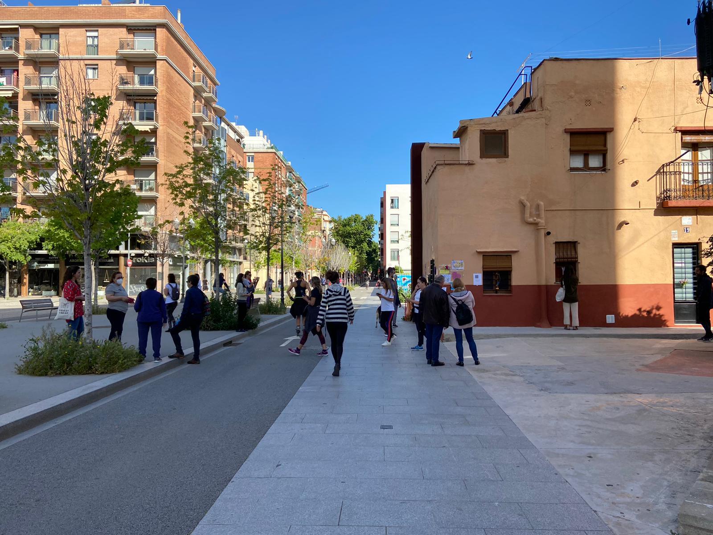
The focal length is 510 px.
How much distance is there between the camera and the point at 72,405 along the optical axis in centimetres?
674

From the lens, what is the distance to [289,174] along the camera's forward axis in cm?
7031

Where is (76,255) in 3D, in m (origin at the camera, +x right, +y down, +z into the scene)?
(-19.97, -0.84, 36.12)

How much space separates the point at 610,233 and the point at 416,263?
374 inches

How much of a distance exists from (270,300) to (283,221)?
13.6ft

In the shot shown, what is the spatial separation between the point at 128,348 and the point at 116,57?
129 ft

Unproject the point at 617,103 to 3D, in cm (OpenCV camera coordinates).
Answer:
(784, -492, 1516)

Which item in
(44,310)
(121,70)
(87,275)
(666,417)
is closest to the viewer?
(666,417)

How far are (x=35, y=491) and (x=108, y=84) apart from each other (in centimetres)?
4368

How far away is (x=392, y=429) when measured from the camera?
5781 millimetres

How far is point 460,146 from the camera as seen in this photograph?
17.1m

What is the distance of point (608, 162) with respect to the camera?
15.3m

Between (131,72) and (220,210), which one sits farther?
(131,72)

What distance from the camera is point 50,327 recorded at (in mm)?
10398

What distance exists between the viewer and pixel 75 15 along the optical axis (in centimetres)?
4078

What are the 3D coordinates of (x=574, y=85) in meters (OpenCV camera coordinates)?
(6.57, -5.48, 15.23)

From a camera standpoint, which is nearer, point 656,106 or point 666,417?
point 666,417

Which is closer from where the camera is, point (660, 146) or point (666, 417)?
point (666, 417)

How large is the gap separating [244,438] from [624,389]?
5.67 m

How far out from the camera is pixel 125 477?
4398 millimetres

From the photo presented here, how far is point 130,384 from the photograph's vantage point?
8.33 meters

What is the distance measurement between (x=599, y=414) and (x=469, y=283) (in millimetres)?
9159

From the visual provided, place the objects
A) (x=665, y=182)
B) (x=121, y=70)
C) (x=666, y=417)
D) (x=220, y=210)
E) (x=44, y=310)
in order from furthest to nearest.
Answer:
(x=121, y=70) → (x=44, y=310) → (x=220, y=210) → (x=665, y=182) → (x=666, y=417)
